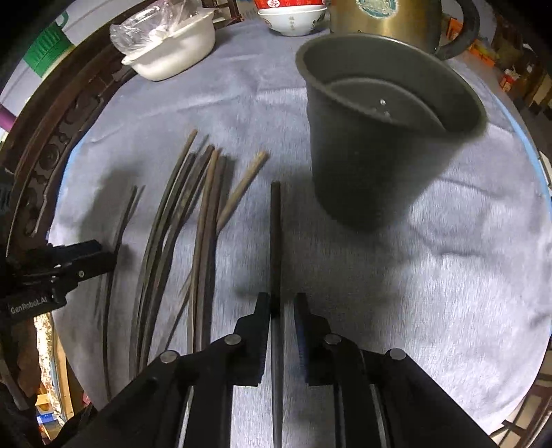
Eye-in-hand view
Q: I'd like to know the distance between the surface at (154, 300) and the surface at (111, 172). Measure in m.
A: 0.192 m
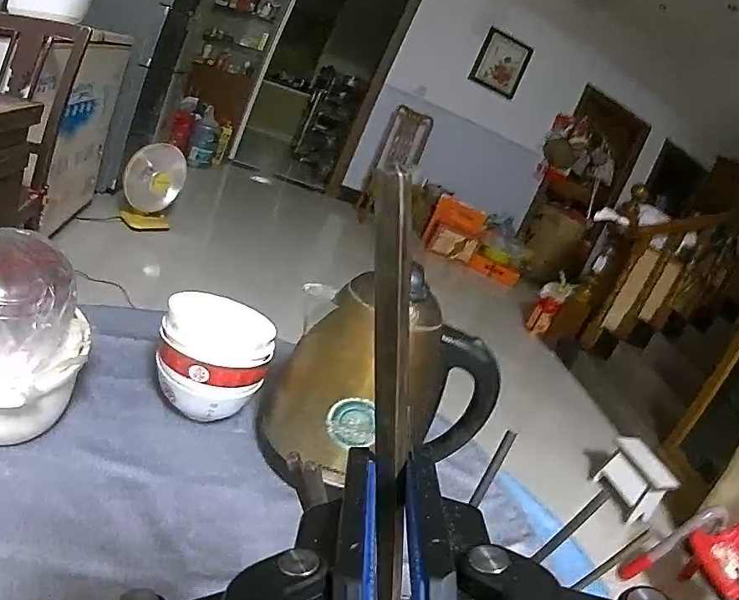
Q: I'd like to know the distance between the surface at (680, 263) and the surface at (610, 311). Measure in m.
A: 0.637 m
